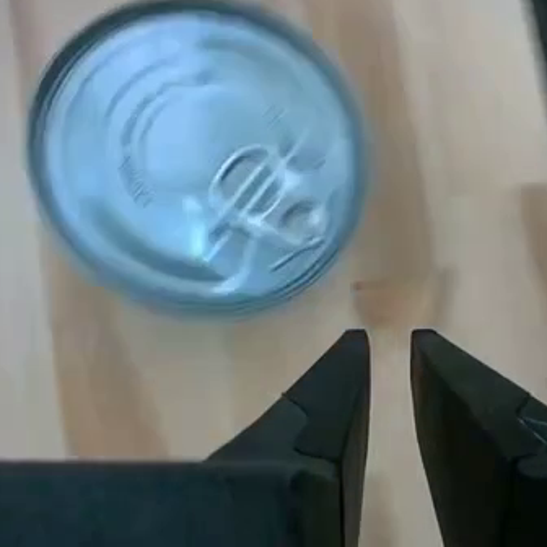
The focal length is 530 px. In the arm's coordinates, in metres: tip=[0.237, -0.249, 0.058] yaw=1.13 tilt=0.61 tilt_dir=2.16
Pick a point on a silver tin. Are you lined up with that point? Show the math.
Silver tin: at (199, 175)
Where the gripper would land, going straight down: (310, 350)
Offset right in the picture ≈ -0.038 m
Offset up in the picture ≈ 0.042 m
Picture right, in the arm's axes = (cos(yaw), sin(yaw)) = (cos(1.13), sin(1.13)) = (0.427, 0.904)
Picture up, in the arm's axes = (-sin(yaw), cos(yaw)) = (-0.904, 0.427)
Move = offset right * picture right + offset up * picture up = -0.038 * (0.427, 0.904) + 0.042 * (-0.904, 0.427) = (-0.054, -0.016) m
Target = tip + move = (0.237, -0.249) + (-0.054, -0.016) = (0.183, -0.265) m
Length of the move = sqrt((-0.054)^2 + (-0.016)^2) = 0.056 m
Lined up (within 0.02 m)? 0.056 >= 0.02, so no
